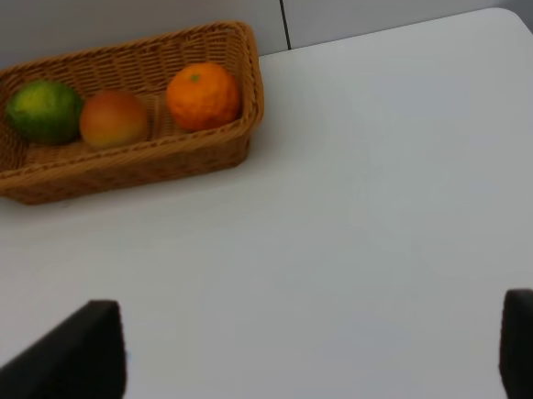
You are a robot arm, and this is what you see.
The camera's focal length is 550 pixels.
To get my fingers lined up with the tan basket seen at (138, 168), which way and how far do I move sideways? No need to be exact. 14 centimetres left
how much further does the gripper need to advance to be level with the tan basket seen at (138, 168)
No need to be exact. 38 centimetres
